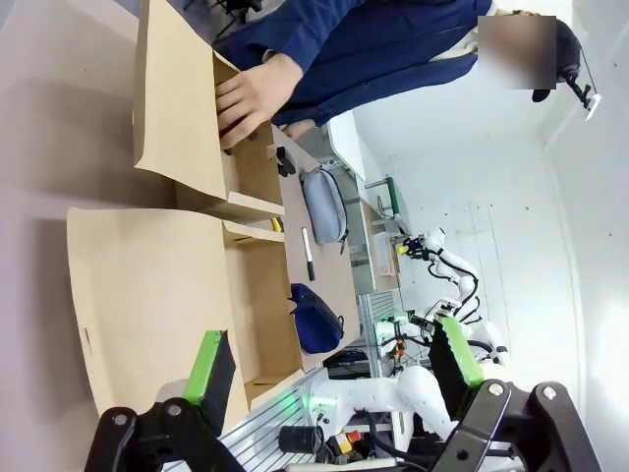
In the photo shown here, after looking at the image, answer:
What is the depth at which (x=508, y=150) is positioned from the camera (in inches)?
126.41

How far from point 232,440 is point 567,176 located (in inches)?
135.85

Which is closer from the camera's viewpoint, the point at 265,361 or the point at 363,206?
the point at 265,361

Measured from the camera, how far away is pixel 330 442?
3.497 ft

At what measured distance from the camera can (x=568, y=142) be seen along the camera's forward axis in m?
2.62

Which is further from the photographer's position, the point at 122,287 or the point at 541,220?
the point at 541,220

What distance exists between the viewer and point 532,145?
3116mm

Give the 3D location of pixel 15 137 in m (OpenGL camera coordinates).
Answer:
(-0.293, 0.102, -0.249)

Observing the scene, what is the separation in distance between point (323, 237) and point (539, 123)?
10.427 feet

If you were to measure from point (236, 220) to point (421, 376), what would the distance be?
68.8 centimetres

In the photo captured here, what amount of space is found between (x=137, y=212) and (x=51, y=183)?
0.341 ft

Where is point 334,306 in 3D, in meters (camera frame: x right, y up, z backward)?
(0.059, -0.191, -1.034)

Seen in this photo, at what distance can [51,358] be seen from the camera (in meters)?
0.26

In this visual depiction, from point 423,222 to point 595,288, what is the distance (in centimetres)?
182.9

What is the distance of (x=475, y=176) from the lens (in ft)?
10.90

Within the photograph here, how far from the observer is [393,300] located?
9.619 ft

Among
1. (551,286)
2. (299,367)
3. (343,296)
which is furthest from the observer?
(551,286)

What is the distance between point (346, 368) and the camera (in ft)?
8.35

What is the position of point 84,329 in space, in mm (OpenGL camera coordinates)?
(-192, -74, -249)

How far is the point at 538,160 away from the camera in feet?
10.09

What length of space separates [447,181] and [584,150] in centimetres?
143.9

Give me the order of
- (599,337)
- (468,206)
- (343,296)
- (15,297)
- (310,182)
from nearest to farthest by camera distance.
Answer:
(15,297)
(310,182)
(343,296)
(599,337)
(468,206)

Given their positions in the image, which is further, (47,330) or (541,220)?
(541,220)
